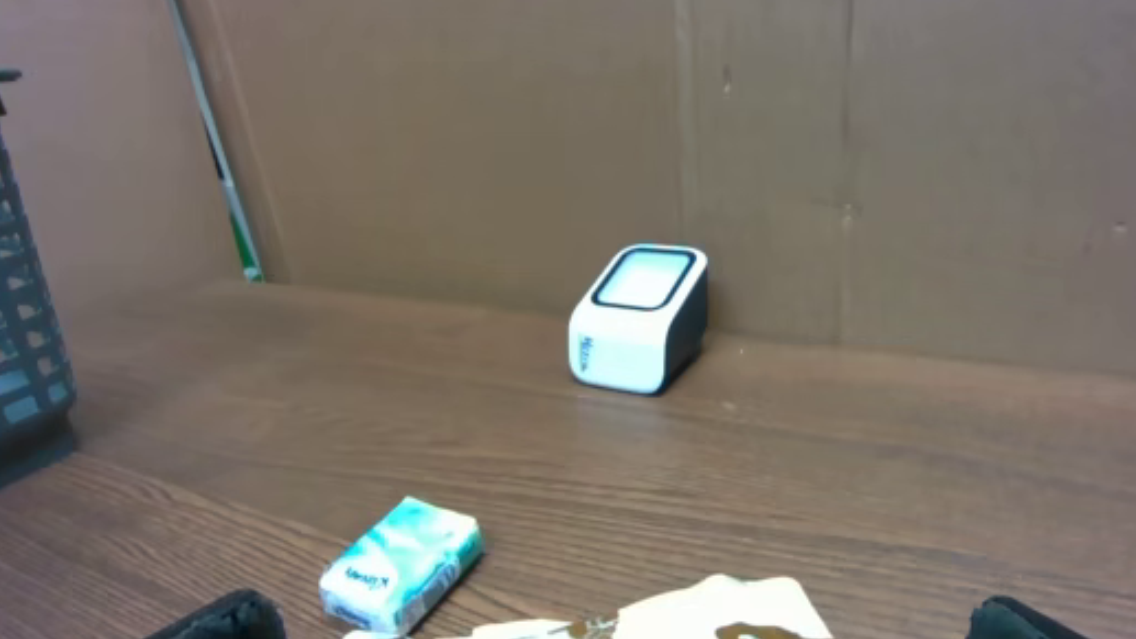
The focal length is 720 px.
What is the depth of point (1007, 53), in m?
0.50
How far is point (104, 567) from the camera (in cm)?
42.4
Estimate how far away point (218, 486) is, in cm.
50.1
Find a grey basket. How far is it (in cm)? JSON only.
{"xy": [3, 378], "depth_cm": 50.4}
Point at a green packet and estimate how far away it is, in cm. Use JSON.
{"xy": [398, 569], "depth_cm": 35.9}
